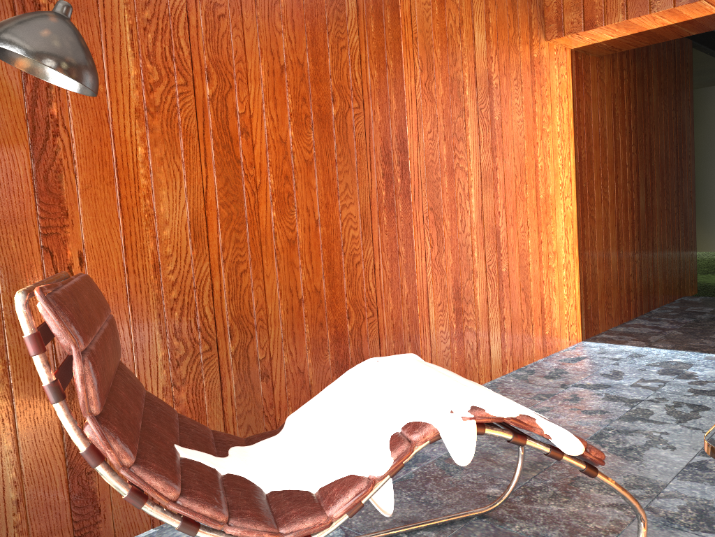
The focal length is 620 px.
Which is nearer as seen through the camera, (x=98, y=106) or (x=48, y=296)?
(x=48, y=296)

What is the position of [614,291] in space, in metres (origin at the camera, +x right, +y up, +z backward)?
(1.92, -0.17, -4.63)

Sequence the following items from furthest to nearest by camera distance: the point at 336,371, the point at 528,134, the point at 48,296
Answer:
the point at 528,134 > the point at 336,371 > the point at 48,296

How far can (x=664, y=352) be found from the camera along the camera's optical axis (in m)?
3.80

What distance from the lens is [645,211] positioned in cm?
505

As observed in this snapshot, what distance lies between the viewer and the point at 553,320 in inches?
155

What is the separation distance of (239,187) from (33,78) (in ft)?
2.41

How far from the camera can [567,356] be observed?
3.85m

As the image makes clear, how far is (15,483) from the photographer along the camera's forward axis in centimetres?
172

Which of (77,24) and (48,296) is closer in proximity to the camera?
(48,296)

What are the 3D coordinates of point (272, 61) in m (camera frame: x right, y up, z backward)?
(-0.32, 0.78, -2.34)

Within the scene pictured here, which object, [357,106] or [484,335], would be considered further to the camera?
[484,335]

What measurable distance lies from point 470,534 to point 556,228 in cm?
254

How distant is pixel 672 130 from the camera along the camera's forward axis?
5.47m

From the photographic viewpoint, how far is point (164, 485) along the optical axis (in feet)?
3.68

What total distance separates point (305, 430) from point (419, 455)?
39.3 inches

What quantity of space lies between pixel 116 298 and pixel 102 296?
1.31 ft

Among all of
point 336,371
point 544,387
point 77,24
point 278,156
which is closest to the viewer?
point 77,24

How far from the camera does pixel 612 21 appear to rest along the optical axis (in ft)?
11.6

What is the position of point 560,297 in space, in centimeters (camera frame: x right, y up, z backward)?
(131, -19, -401)

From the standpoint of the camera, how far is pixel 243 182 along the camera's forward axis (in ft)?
7.39

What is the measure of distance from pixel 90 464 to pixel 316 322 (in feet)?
4.78

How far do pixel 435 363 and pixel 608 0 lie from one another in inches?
90.8
